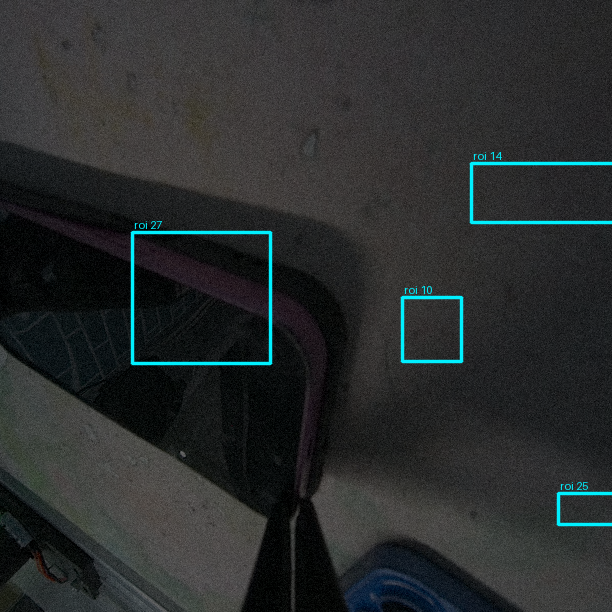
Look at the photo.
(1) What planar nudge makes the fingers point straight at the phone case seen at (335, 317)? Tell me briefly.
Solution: You'd go 0.4in to the right and 2.2in up.
